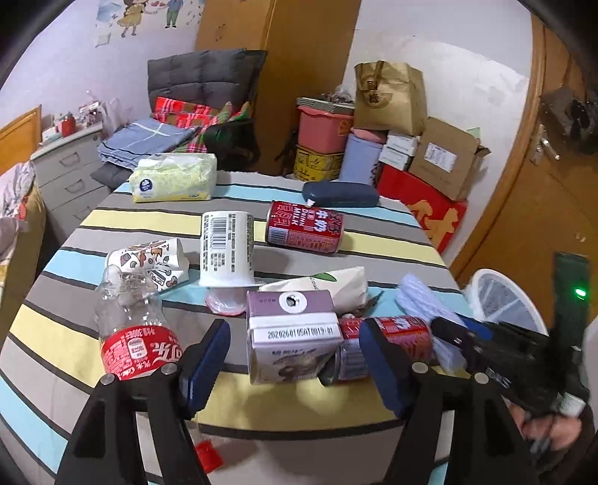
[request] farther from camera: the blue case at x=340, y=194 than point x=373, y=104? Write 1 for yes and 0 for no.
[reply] 0
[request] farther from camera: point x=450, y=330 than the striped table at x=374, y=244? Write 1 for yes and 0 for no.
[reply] 0
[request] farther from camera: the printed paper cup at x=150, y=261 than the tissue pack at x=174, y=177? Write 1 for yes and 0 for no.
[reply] 0
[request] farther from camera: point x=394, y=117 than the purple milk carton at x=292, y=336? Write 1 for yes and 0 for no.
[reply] 1
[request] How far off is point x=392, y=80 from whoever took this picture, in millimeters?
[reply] 597 mm
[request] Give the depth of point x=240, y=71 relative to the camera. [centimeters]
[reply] 54.8 cm
